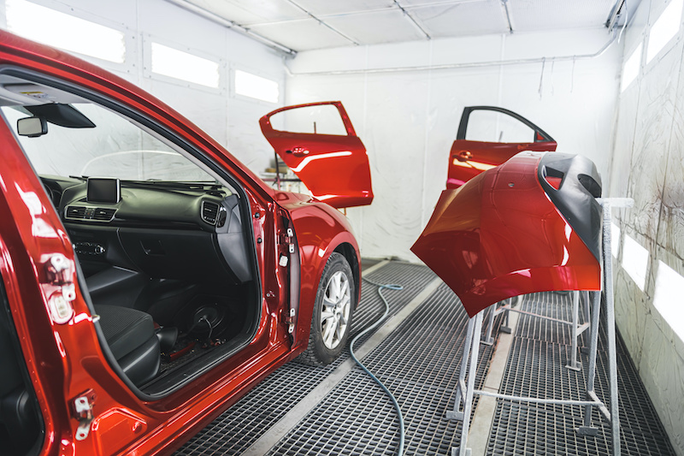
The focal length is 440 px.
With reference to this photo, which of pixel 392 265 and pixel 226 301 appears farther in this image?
pixel 392 265

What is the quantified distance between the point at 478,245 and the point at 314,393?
1.32 meters

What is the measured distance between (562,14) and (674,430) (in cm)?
406

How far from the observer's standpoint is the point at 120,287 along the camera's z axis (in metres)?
2.30

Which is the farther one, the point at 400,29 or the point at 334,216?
the point at 400,29

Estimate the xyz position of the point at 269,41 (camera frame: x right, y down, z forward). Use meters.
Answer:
(-0.95, -2.46, 5.86)

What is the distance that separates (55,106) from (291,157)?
2258 mm

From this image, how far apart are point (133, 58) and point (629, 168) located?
454 centimetres

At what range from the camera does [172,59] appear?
4.60m

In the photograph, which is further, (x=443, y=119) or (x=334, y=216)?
(x=443, y=119)

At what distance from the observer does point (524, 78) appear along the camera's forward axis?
5316 mm

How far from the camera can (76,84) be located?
3.94 ft

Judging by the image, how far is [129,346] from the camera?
5.07 feet

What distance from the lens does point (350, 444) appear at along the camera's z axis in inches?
77.7

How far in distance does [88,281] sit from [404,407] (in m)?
1.68

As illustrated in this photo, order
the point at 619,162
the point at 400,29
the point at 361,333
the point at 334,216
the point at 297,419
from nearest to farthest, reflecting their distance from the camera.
the point at 297,419, the point at 334,216, the point at 361,333, the point at 619,162, the point at 400,29

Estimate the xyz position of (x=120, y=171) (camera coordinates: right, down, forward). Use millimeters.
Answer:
(-1826, -464, 3658)

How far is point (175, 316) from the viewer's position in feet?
8.32

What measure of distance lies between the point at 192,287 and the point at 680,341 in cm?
247

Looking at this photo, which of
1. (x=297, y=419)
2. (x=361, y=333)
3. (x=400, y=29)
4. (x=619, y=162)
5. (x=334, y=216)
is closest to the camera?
(x=297, y=419)

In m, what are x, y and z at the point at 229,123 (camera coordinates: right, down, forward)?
(-1.37, -1.27, 5.43)

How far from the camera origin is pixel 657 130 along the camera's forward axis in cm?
287

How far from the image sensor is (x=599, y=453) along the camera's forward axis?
193 cm
